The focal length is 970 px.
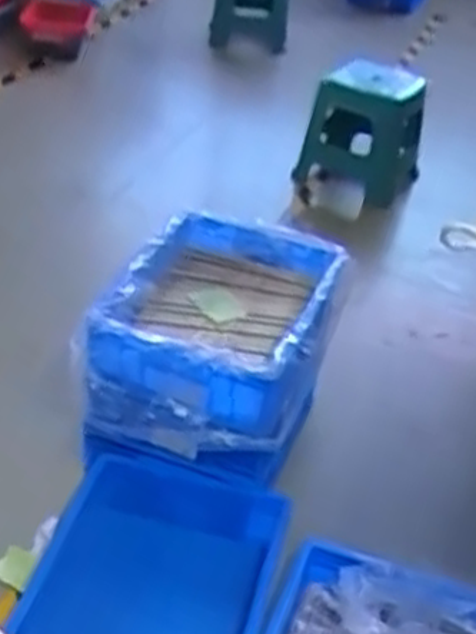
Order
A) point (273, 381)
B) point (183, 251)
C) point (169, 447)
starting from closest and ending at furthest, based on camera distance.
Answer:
point (273, 381)
point (169, 447)
point (183, 251)

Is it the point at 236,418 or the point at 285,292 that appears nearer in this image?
the point at 236,418

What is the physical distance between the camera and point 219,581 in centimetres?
140.6

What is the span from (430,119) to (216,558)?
1612mm

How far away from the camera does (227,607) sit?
4.593ft

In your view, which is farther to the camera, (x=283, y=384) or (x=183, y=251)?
(x=183, y=251)

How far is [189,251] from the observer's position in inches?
61.15

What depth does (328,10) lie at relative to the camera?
2.387 meters

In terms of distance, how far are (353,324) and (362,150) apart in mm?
369

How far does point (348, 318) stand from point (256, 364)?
69.8 cm

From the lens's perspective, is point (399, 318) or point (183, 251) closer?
point (183, 251)

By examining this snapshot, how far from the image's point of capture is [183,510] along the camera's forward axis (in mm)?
1412

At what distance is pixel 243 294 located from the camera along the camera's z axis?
1503mm

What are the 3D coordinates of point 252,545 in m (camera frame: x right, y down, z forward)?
(0.020, 0.331, 1.390)

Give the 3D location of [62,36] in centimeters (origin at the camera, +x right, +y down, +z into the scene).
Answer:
(-39.2, -62.3, 215.5)

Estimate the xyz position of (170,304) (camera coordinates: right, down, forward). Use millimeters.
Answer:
(-101, -19, 1440)

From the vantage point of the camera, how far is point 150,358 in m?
1.305

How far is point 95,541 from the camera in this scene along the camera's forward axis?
1.443 meters

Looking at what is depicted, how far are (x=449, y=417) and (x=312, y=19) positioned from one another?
1.077 m

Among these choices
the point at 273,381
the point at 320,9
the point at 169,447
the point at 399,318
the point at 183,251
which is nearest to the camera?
the point at 273,381

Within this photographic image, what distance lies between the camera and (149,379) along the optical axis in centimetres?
133.2

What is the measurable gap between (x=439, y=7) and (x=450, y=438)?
4.182 ft

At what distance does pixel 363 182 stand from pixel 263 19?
0.530 metres
